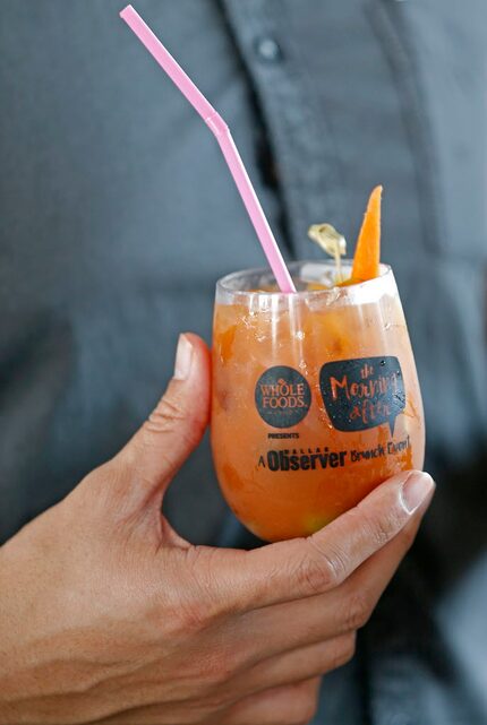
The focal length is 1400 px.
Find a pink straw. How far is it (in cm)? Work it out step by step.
Location: (222, 140)
Endpoints: (129, 5), (295, 290)
Size in pixels = √((295 − 129)² + (290 − 5)²) = 330 px
Actual size ≈ 11.4 cm
Depth = focal length × actual size ÷ size in pixels = 1400 × 11.4 ÷ 330 = 48.4 cm
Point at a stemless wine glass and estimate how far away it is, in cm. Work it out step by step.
Location: (310, 395)
Endpoints: (297, 535), (324, 261)
Size in pixels = √((324 − 297)² + (535 − 261)²) = 275 px
Actual size ≈ 9.8 cm
Depth = focal length × actual size ÷ size in pixels = 1400 × 9.8 ÷ 275 = 49.9 cm
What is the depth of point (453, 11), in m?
0.674
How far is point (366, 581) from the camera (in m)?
0.521
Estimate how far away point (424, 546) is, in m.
0.640
